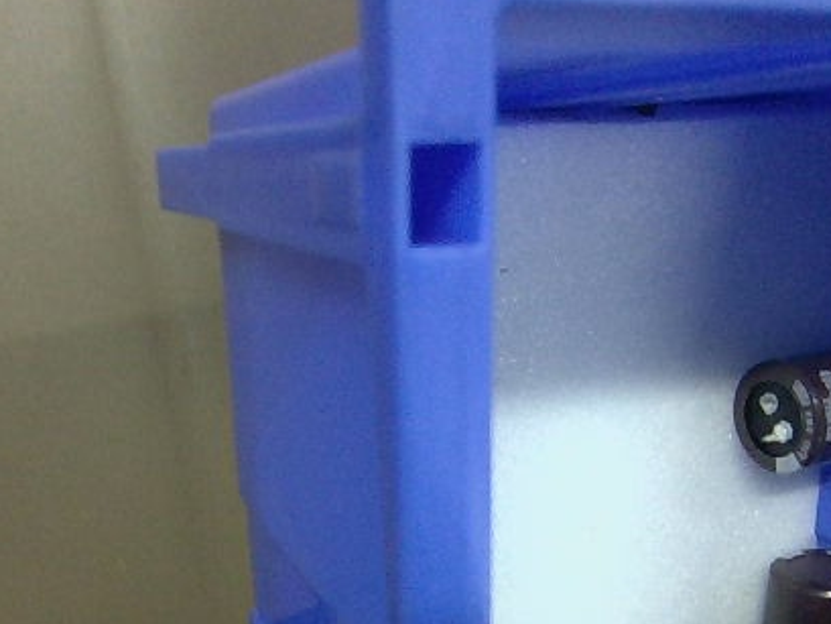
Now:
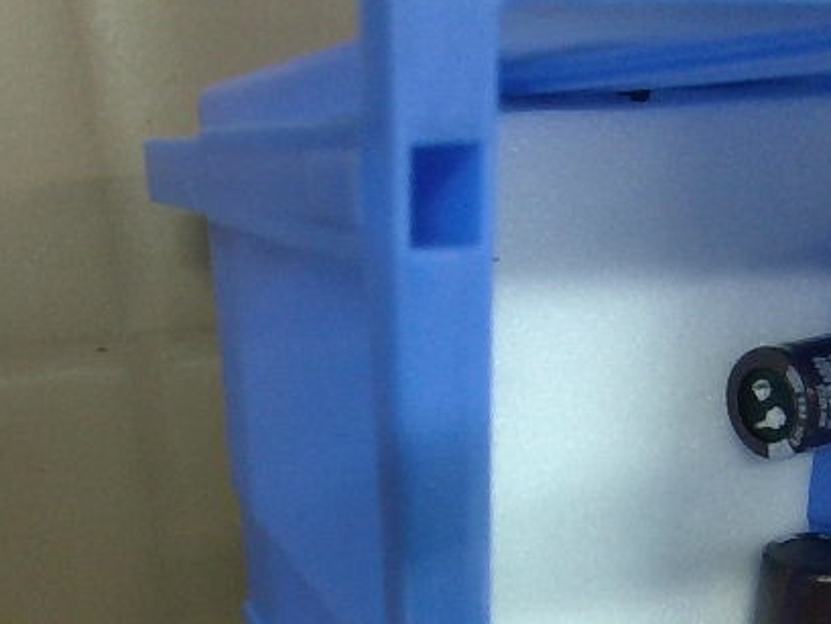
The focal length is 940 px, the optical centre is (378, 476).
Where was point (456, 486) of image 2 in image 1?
moved
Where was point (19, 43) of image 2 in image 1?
out of view
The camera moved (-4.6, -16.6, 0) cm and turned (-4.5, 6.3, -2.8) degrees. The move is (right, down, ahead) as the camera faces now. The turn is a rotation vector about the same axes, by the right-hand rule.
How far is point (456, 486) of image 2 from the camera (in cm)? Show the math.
Same point in image 1: it moved, so can't triangulate
Depth ≈ 10.6 cm
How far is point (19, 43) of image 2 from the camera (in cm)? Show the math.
Same point in image 1: out of view, so can't triangulate
Depth ≈ 23.7 cm
